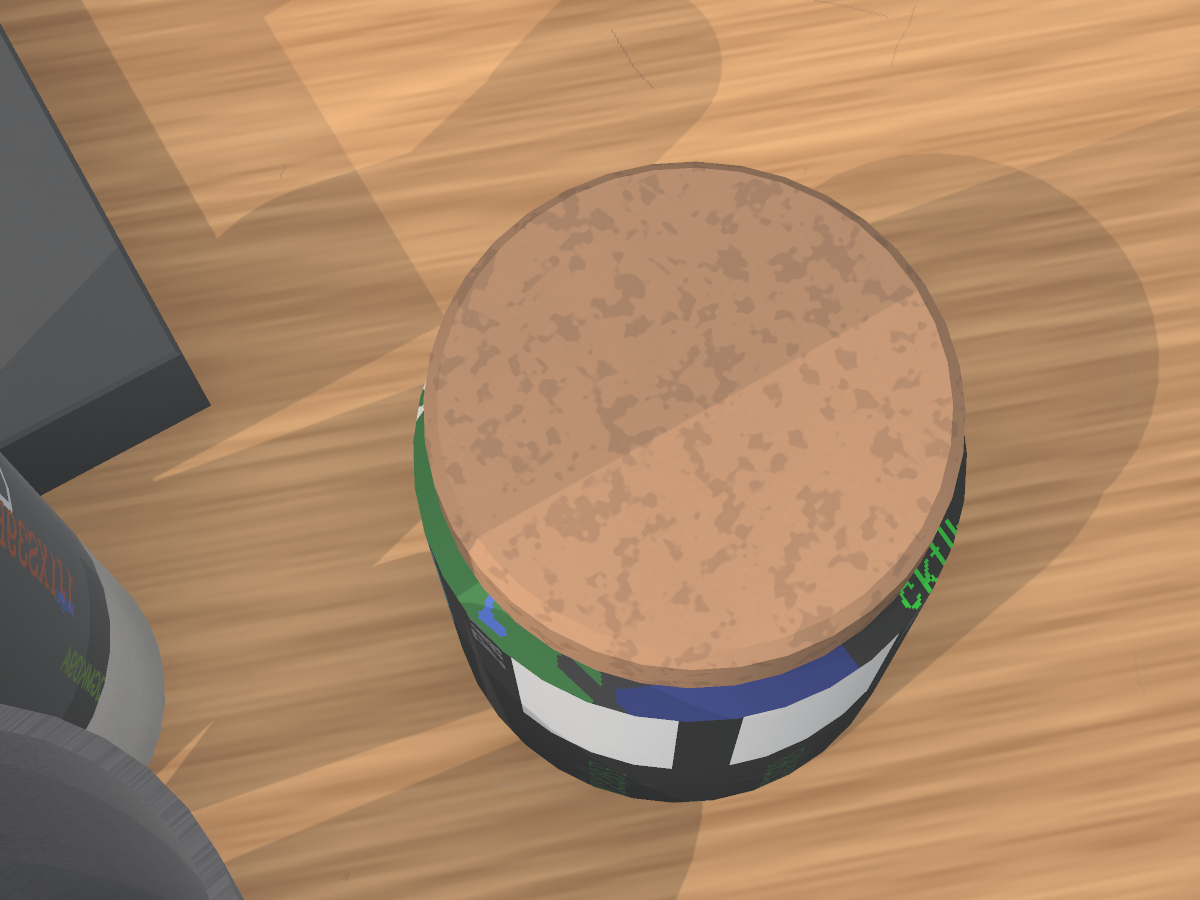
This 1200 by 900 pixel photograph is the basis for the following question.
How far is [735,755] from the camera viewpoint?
297 millimetres

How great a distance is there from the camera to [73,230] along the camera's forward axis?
0.35 meters

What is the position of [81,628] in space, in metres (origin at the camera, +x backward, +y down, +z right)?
(-0.293, 0.027, -0.078)

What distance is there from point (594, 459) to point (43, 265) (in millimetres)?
134

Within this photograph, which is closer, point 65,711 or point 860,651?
point 860,651

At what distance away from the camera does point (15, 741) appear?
0.777 feet

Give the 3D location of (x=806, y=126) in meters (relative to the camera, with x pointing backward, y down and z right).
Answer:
(-0.384, -0.064, 0.041)

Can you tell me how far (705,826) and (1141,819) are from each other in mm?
76

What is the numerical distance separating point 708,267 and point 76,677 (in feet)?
0.37

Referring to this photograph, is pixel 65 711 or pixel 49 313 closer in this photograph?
pixel 65 711

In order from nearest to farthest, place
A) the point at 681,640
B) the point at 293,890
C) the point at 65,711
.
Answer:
the point at 681,640 → the point at 65,711 → the point at 293,890

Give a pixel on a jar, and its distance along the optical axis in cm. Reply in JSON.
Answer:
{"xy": [688, 474], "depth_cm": 25.9}

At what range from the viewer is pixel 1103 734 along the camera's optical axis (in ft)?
1.13

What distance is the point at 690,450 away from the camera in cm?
26.0

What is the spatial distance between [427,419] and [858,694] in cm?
8.4

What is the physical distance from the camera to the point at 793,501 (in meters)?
0.26

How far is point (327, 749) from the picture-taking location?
1.130 feet

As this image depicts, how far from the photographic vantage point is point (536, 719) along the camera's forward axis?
1.001ft
